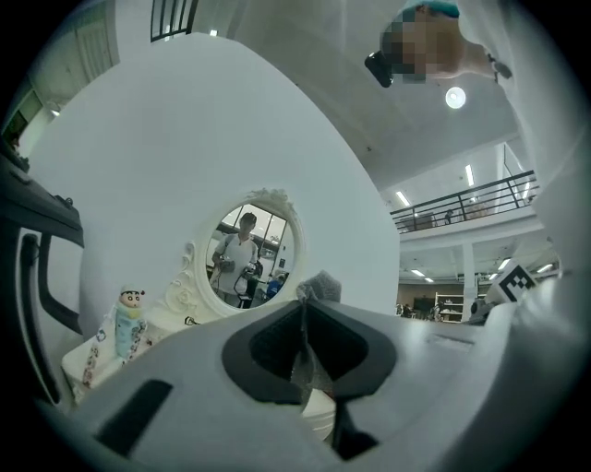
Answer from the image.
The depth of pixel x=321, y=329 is 85 mm.
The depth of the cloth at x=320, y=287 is 118 mm.
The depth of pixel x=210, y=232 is 589 mm.
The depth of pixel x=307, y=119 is 1125 mm.
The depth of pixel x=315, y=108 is 1265 mm.
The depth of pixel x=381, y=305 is 1248 mm.
